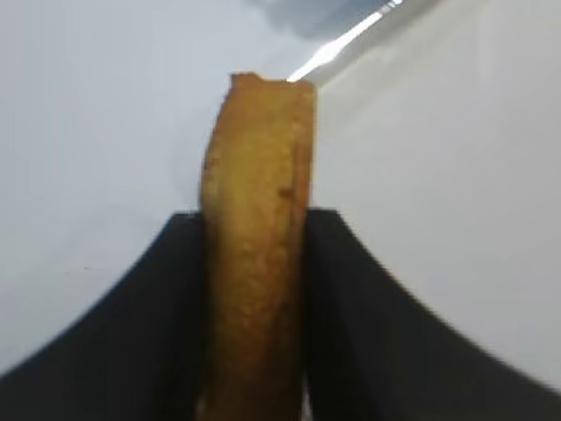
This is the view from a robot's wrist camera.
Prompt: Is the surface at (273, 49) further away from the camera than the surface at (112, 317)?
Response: yes

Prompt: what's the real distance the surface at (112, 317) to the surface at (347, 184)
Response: 0.292 m

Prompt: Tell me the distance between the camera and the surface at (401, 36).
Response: 0.390 m

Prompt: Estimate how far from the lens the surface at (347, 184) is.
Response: 0.370 m

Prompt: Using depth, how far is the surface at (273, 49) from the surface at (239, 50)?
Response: 0.019 m

